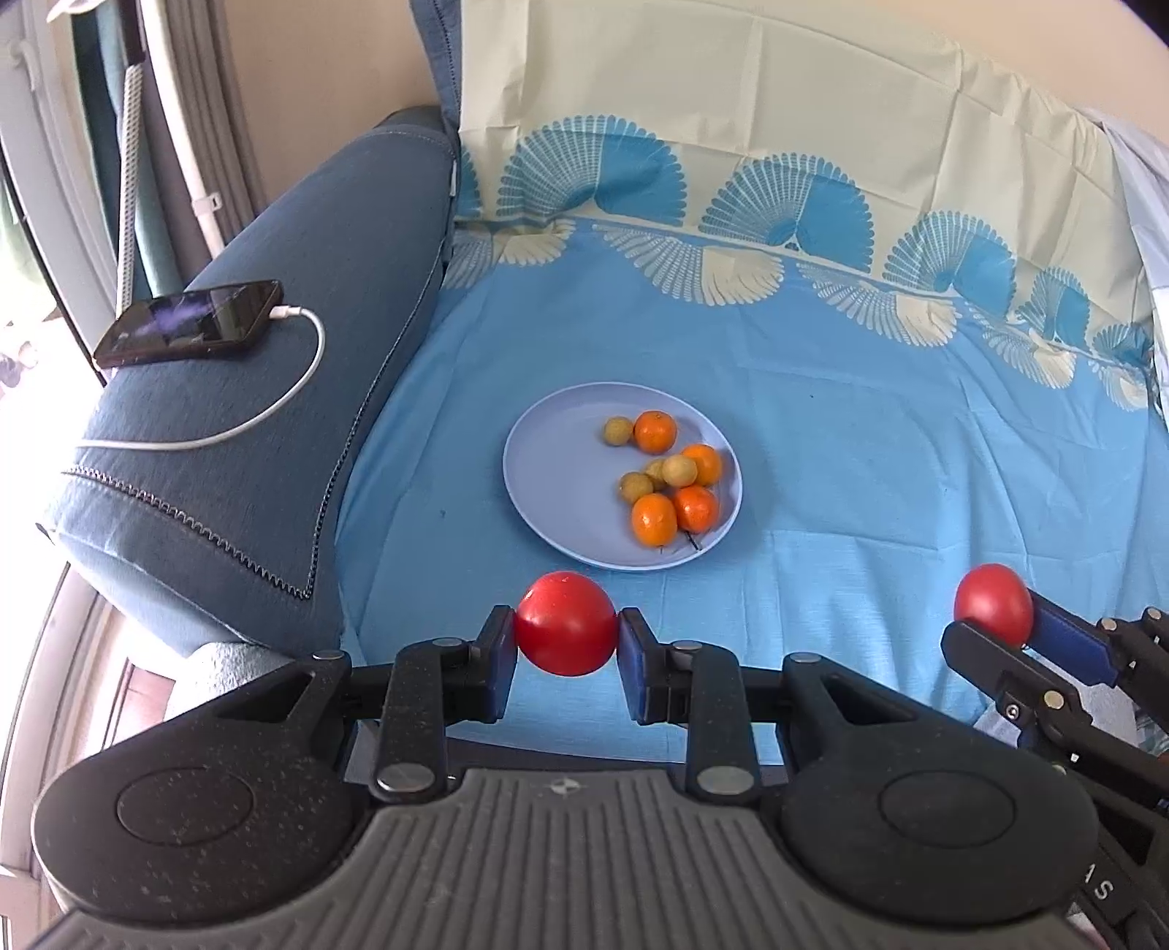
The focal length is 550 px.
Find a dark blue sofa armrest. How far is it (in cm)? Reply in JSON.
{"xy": [242, 454], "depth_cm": 28.4}
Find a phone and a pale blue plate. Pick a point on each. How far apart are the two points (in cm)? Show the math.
Phone: at (191, 322), depth ≈ 30.3 cm
Pale blue plate: at (556, 468), depth ≈ 44.3 cm
Gap in the image plane ≈ 27.6 cm
Depth gap = 44.3 - 30.3 = 14.0 cm
Total distance = √(gap in the image plane² + depth gap²) = √(27.6² + 14.0²) = 30.9 cm
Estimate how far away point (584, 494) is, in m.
0.432
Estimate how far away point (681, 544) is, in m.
0.407
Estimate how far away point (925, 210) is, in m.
0.603
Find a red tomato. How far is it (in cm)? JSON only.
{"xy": [565, 622], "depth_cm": 13.3}
